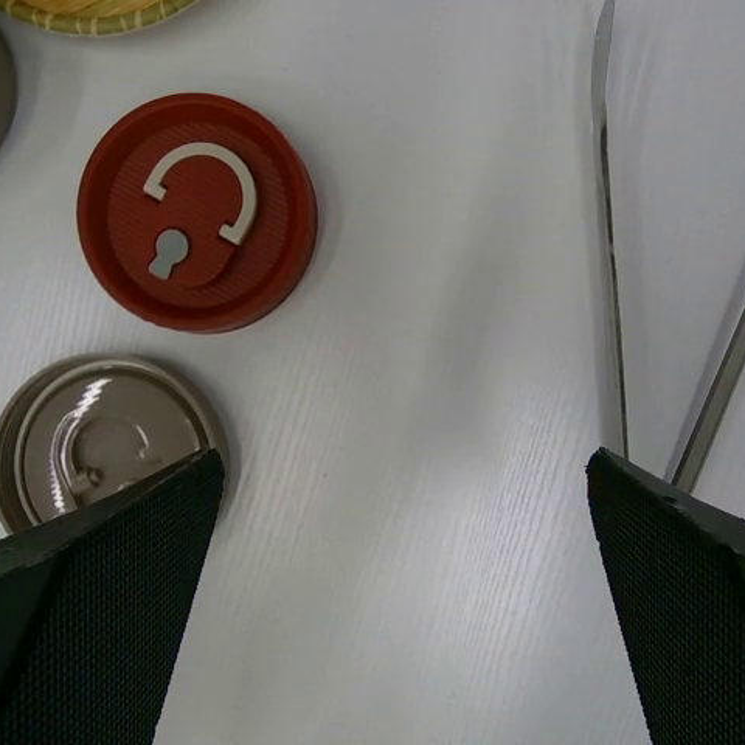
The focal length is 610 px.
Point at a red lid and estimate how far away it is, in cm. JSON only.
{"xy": [196, 200], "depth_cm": 29.5}
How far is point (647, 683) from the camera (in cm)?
11.2
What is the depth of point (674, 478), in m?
0.30
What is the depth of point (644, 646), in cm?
11.3
